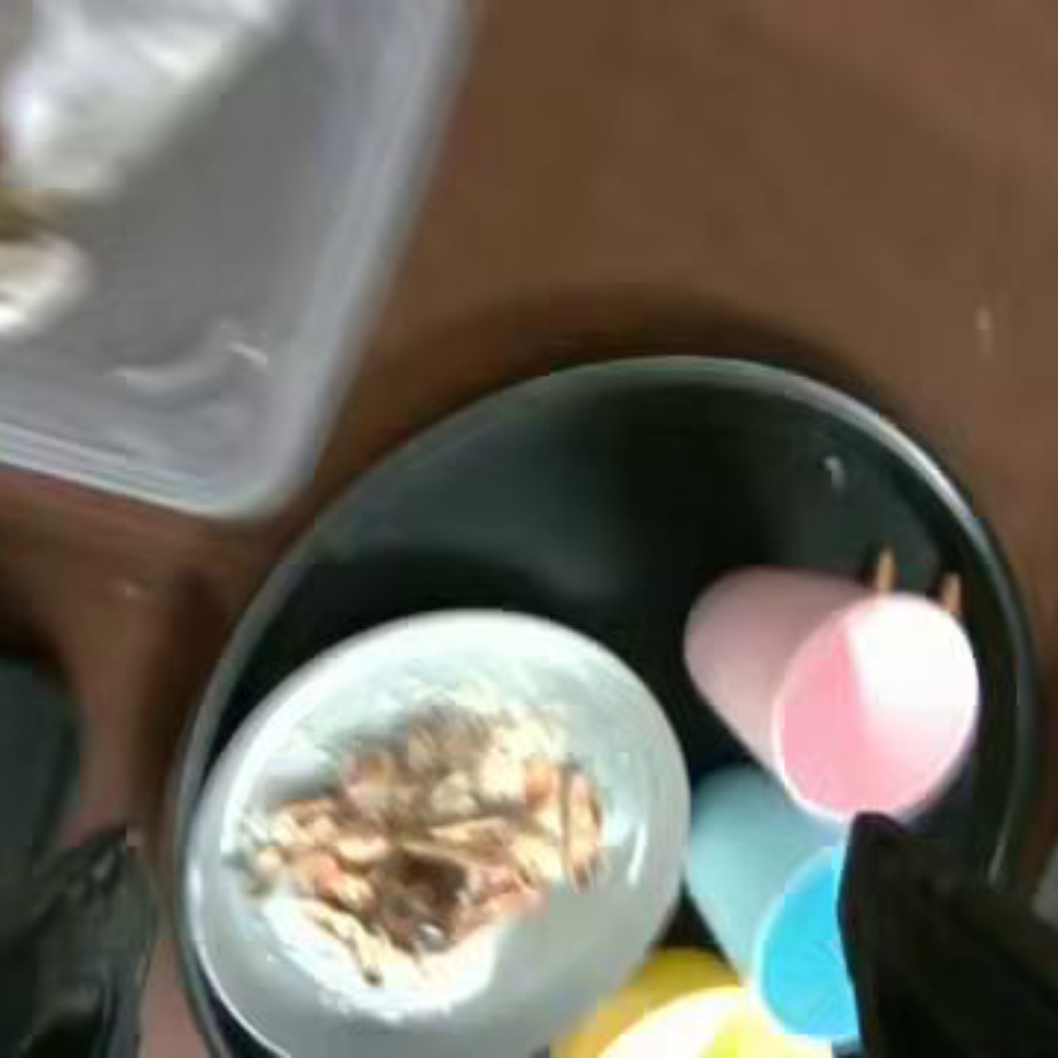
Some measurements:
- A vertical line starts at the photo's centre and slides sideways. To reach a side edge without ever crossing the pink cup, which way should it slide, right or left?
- left
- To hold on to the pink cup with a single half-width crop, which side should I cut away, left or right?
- left
